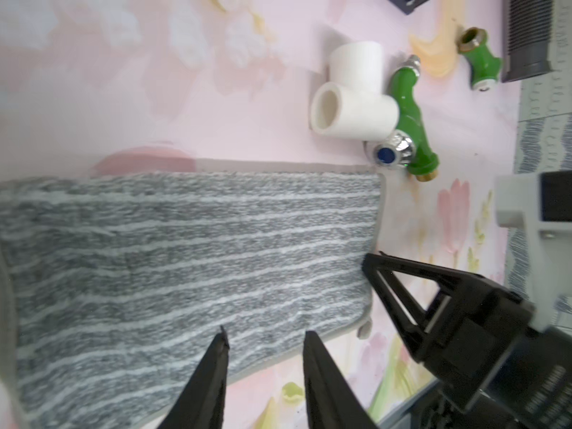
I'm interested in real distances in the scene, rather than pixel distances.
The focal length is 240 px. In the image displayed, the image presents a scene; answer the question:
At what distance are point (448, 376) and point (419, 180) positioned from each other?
18.0 centimetres

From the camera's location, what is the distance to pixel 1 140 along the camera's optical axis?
0.089 meters

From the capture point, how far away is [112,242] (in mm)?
106

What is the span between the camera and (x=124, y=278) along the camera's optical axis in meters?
0.113

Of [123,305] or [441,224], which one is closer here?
[123,305]

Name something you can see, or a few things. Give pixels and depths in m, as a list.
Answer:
- dishcloth (168, 267): 0.127 m

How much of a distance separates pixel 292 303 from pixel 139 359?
101 mm

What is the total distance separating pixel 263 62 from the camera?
0.159 metres

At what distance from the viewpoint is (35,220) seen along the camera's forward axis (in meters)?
0.087

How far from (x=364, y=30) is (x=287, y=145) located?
13.2cm

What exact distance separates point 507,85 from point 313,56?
1.510ft

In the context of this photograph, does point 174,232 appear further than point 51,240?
Yes

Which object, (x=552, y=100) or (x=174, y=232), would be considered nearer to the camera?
(x=174, y=232)

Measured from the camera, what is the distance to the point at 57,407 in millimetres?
102

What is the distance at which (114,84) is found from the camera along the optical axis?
0.111 metres

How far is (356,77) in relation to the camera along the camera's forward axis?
0.167 meters

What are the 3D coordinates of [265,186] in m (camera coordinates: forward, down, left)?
(0.159, -0.018, 0.015)

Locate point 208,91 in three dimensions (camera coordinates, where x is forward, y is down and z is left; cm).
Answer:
(13.8, -6.9, 4.6)
